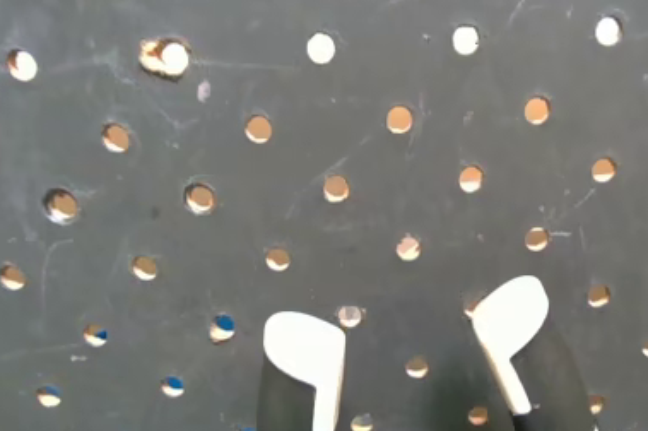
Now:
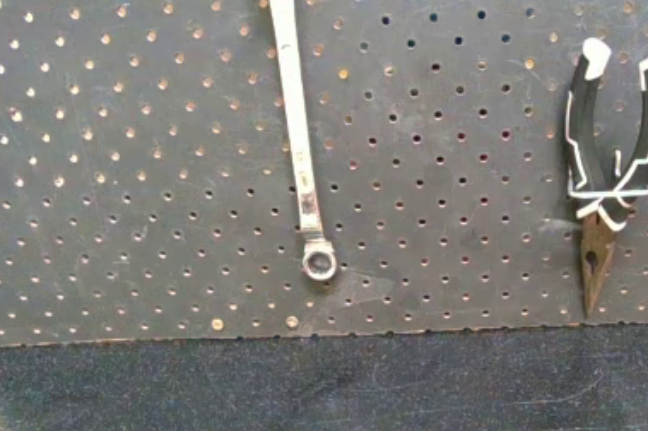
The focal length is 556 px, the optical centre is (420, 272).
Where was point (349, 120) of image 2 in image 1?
out of view
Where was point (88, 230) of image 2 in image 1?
out of view
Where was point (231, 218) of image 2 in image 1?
out of view
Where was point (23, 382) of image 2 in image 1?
out of view
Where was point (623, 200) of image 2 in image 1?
out of view
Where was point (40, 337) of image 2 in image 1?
out of view
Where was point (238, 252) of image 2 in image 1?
out of view
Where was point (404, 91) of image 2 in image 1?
out of view
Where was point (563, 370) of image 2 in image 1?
out of view
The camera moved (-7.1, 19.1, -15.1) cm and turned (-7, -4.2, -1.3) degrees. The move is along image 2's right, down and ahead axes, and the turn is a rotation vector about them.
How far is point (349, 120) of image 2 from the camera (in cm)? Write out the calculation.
Same point in image 1: out of view, so can't triangulate
Estimated depth ≈ 31.8 cm
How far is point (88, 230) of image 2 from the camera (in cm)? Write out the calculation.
Same point in image 1: out of view, so can't triangulate
Estimated depth ≈ 35.2 cm
